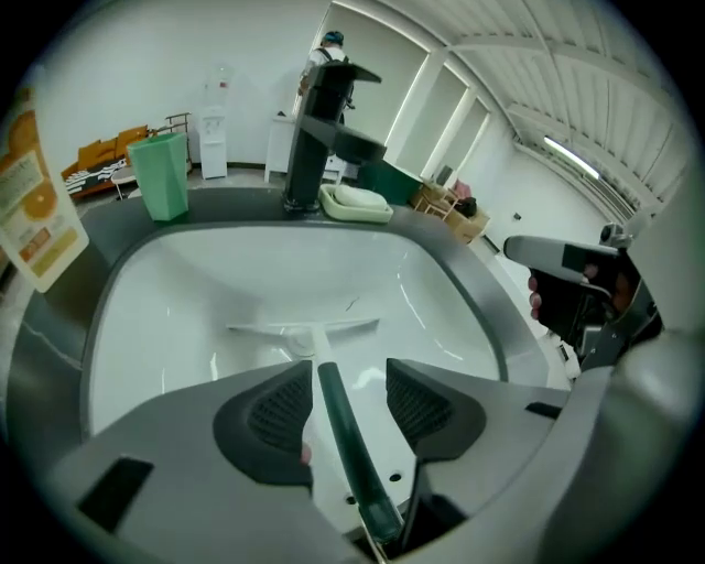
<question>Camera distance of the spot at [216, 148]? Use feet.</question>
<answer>4ft from the camera.</answer>
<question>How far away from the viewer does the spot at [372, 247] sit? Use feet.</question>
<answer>Approximately 1ft.</answer>
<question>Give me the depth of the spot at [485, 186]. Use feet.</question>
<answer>Somewhere near 12ft.</answer>
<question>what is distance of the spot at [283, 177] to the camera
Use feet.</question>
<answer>The spot at [283, 177] sits about 7ft away.</answer>
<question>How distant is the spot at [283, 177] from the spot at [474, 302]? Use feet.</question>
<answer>I'd say 9ft.</answer>
